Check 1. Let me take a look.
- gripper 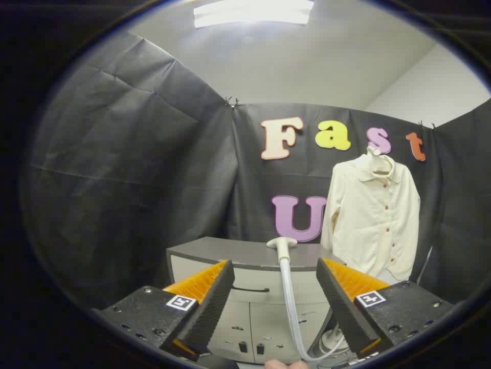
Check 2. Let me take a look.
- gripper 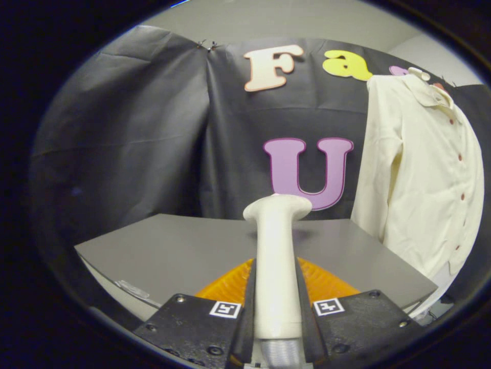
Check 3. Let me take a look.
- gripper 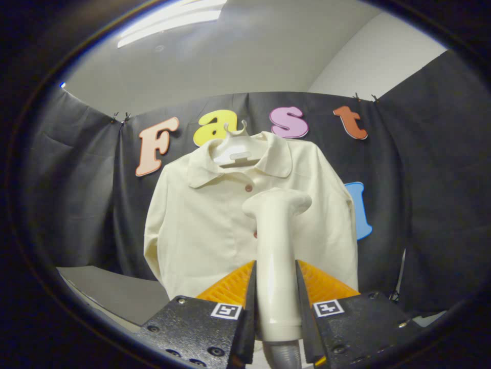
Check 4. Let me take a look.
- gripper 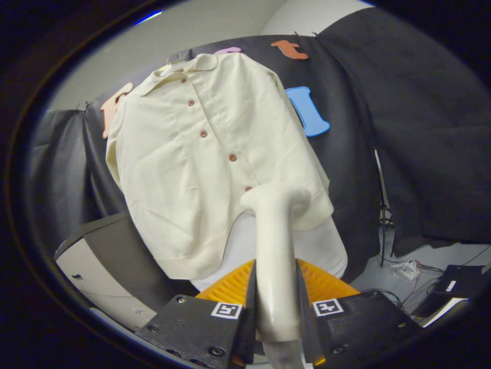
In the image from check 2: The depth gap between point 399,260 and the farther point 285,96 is 40.5 cm.
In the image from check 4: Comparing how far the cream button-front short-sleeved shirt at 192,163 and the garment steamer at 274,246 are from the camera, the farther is the cream button-front short-sleeved shirt.
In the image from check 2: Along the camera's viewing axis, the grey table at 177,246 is 24.3 cm out.
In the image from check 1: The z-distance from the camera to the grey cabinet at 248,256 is 46.0 cm.
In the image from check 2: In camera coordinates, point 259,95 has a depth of 55.3 cm.
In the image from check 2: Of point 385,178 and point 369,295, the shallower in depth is point 369,295.
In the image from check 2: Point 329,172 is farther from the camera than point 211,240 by 25.0 cm.
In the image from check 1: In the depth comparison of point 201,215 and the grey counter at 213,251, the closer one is the grey counter at 213,251.
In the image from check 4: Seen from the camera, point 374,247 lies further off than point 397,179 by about 16.3 cm.
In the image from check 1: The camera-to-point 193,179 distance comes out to 74.2 cm.
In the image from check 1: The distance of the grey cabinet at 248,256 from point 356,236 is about 37.2 cm.
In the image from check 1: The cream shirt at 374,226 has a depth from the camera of 45.0 cm.
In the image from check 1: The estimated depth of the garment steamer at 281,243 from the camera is 46.6 cm.
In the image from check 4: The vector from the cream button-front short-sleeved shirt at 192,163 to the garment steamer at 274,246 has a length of 24.6 cm.
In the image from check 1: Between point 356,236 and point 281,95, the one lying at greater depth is point 281,95.
